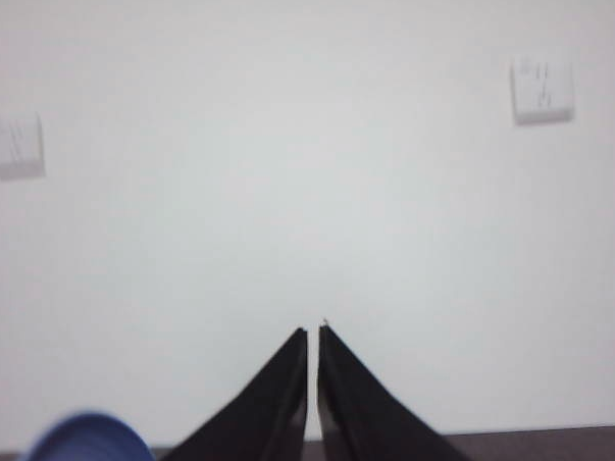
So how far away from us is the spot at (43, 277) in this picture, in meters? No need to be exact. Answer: roughly 0.79 meters
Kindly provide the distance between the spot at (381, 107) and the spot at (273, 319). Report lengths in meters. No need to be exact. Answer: roughly 0.39 meters
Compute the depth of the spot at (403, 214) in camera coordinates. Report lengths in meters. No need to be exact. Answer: roughly 0.74 meters
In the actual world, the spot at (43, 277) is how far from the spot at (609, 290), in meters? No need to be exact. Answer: roughly 0.92 meters
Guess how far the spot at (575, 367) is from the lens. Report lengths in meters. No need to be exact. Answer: roughly 0.71 meters
